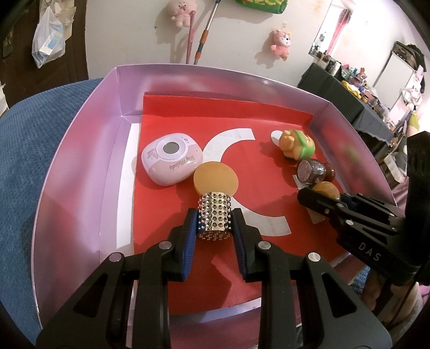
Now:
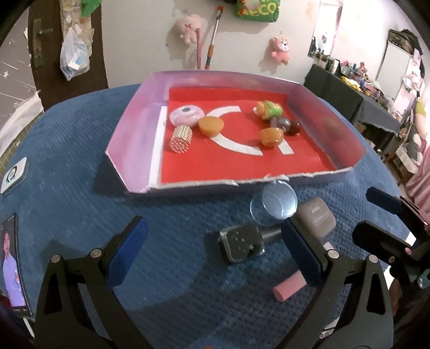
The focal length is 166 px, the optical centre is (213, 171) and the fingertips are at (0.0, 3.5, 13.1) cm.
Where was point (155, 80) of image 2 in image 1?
[121, 80]
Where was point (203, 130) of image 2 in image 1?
[202, 192]
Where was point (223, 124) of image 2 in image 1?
[236, 180]
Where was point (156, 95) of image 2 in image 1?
[124, 103]
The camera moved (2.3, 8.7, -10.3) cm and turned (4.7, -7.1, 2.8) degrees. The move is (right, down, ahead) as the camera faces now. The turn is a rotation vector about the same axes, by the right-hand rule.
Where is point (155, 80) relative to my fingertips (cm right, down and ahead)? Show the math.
Match in image 1: (121, 80)
Lens distortion: too large to triangulate
Depth: about 26.0 cm
Right of the camera: about -10.6 cm
Down from the camera: about -16.7 cm
From the fingertips = (right, down, depth) - fingertips = (-10.6, -16.7, 26.0) - (0.0, 3.5, 13.1) = (-10.6, -20.2, 12.9) cm
Between the fingers? no
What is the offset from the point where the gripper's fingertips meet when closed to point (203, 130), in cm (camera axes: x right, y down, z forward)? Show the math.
Match in image 1: (202, 192)
Lens distortion: small
With the camera's turn undone = (202, 192) rotated by (-4.7, 7.1, -2.8) degrees = (224, 206)
Parallax in y = 206 - 130 = 76 px
Pixels from centre = 206 - 171 = 35 px
Depth = (focal length * move down - pixels from centre * move ahead) / parallax = (166 * 8.7 - 35 * (-10.3)) / 76 = (1444.2 - (-360.5)) / 76 = 1804.7 / 76 = 23.7 cm
Right of the camera: about -1.5 cm
Down from the camera: about -6.0 cm
From the fingertips = (right, down, depth) - fingertips = (-1.5, -6.0, 23.7) - (0.0, 3.5, 13.1) = (-1.5, -9.5, 10.6) cm
Between the fingers? no
